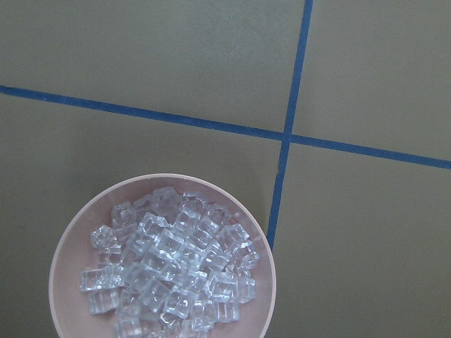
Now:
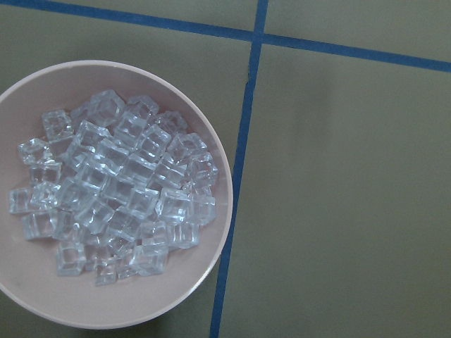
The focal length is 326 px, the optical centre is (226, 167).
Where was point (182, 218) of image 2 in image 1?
[226, 297]
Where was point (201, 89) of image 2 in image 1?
[239, 179]
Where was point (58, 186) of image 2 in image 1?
[122, 268]
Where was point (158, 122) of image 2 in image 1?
[208, 214]
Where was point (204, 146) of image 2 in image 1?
[246, 235]
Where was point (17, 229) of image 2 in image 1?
[85, 305]
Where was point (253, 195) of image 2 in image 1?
[281, 271]
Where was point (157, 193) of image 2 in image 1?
[206, 275]
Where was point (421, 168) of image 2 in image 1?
[425, 249]
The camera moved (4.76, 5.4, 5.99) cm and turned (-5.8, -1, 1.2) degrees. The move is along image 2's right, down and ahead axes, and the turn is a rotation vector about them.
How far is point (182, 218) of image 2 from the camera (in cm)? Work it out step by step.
Same point in image 1: (226, 297)
Lens distortion: small
Without the rotation = (226, 297) rotated by (5.8, 1, -1.2) degrees = (234, 260)
Shift in x = 234 - 182 = 52 px
Pixels from centre = 234 - 226 = 8 px
Depth = (focal length * move right - pixels from centre * move ahead) / shift = (326 * 4.76 - 8 * 5.99) / 52 = (1551.76 - 47.92) / 52 = 1503.84 / 52 = 28.9 cm
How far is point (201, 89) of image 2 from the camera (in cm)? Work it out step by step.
Same point in image 1: (239, 179)
Lens distortion: small
Without the rotation = (239, 179) rotated by (5.8, 1, -1.2) degrees = (245, 146)
Shift in y = 146 - 89 = 57 px
Pixels from centre = 146 - 167 = -21 px
Depth = (focal length * move down - pixels from centre * move ahead) / shift = (326 * 5.4 - (-21) * 5.99) / 57 = (1760.4 - (-125.79)) / 57 = 1886.19 / 57 = 33.1 cm
